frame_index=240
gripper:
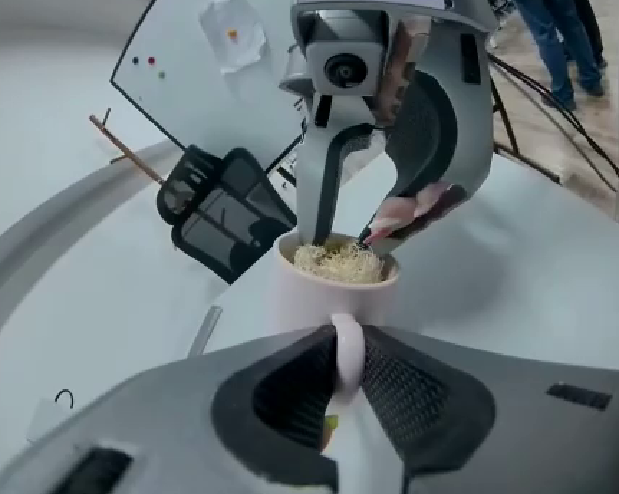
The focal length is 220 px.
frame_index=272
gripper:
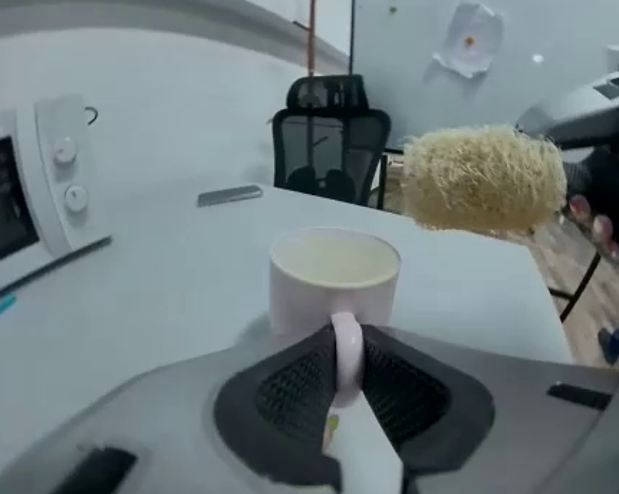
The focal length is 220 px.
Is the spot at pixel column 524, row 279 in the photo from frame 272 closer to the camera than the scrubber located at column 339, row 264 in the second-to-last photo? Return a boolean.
False
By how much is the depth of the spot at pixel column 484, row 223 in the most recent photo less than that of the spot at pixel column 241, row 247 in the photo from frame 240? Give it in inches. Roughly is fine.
32 in.
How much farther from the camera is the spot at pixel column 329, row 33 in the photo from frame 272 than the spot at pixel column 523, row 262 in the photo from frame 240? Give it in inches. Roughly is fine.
35 in.
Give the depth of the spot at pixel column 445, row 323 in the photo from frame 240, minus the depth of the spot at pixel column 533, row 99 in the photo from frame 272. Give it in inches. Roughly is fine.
-10 in.
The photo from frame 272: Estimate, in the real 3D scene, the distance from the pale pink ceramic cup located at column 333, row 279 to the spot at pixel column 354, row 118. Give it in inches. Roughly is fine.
34 in.
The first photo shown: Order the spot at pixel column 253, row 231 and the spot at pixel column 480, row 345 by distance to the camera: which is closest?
The spot at pixel column 480, row 345.
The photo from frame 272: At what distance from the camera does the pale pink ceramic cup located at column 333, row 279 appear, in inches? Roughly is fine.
5 in.
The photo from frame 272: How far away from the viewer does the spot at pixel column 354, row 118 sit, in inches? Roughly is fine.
30 in.
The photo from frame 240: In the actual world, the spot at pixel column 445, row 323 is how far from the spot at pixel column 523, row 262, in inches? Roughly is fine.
3 in.
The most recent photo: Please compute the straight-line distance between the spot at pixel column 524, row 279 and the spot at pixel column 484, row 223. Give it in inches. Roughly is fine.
10 in.
